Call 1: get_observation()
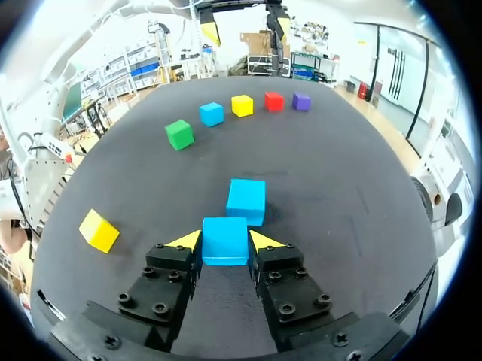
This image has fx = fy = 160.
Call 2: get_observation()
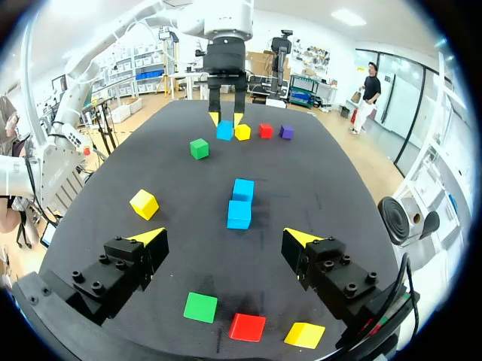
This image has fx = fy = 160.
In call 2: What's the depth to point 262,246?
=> 20.0 cm.
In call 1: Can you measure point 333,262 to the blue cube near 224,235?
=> 10.3 cm.
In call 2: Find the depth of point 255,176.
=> 30.6 cm.
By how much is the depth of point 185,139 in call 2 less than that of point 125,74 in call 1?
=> 197.6 cm.
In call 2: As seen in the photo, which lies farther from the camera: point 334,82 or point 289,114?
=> Point 334,82.
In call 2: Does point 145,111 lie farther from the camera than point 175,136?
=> Yep.
